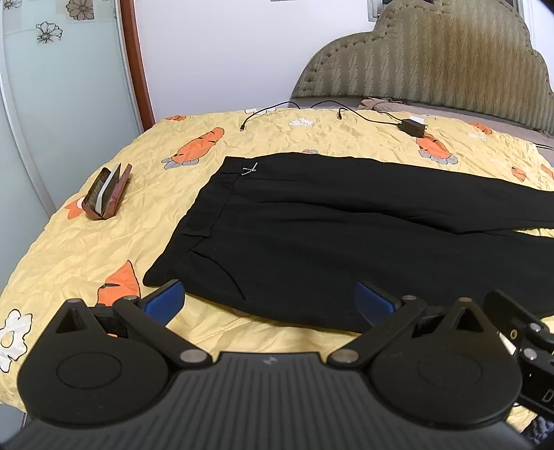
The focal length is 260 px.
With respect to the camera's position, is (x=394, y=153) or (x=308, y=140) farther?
(x=308, y=140)

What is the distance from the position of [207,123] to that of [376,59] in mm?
831

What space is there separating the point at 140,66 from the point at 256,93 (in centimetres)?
62.1

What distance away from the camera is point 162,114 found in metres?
1.195

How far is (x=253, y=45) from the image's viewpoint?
97.8 cm

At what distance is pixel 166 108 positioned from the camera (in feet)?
3.851

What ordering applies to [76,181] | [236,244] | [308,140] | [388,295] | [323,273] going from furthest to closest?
[76,181] > [308,140] > [236,244] > [323,273] > [388,295]

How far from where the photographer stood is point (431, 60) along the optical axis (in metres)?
0.882

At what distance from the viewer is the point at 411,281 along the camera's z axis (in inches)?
9.61

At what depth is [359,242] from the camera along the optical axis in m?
0.300

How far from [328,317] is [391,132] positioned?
57.7cm

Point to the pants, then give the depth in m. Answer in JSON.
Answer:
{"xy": [346, 235], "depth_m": 0.311}

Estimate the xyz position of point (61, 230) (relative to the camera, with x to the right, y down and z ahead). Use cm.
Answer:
(-38.1, 1.8, 36.0)

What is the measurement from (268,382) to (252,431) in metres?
0.015

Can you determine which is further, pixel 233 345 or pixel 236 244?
pixel 236 244

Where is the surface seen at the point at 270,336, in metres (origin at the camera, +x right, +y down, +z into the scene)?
(0.001, 0.104, 0.214)

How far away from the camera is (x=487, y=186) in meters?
0.373

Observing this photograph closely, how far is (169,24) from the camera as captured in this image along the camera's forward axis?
900 millimetres
